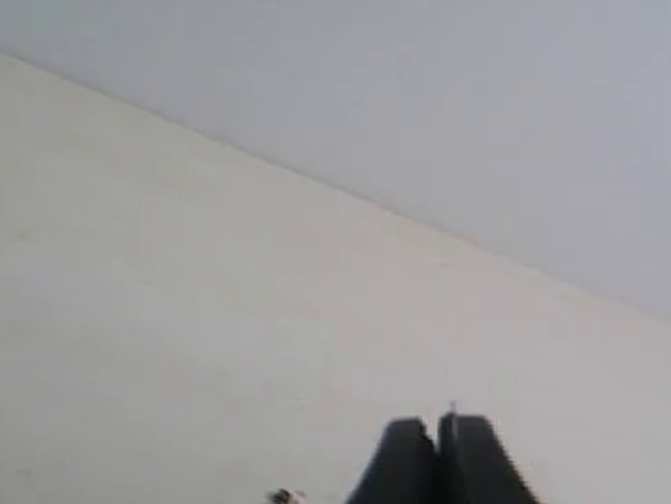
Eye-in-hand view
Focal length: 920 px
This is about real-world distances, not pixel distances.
Straight-line distance, pixel (x=417, y=397) to pixel (x=347, y=168): 23.5 centimetres.
The camera sees pixel (x=353, y=470) at a depth of 47.6 centimetres.
From the lens, pixel (x=541, y=208) is about 78.9 centimetres away.
